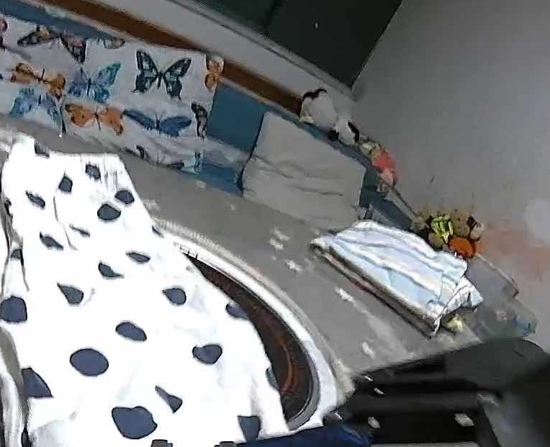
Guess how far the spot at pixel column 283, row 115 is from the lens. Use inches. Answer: 94.5in.
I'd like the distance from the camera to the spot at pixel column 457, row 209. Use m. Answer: 2.501m.
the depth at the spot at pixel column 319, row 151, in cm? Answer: 242.7cm.
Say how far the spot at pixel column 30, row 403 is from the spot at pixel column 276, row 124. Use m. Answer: 2.207m.
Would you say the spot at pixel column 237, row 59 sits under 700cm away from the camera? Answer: Yes.
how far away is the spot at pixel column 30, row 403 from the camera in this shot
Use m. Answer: 0.195m.
